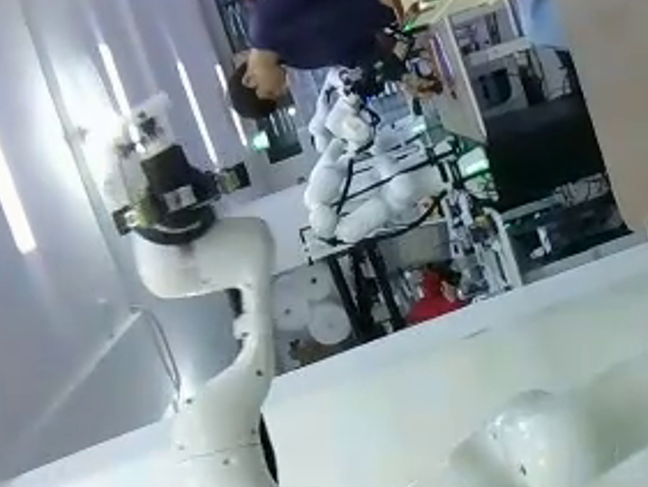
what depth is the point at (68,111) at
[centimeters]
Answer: 404 cm
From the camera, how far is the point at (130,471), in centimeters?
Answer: 203 cm
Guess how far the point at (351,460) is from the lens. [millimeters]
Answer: 1953 mm
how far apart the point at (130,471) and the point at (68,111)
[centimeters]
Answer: 249 cm
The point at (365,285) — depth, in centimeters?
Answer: 575 cm
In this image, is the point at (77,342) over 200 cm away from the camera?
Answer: yes
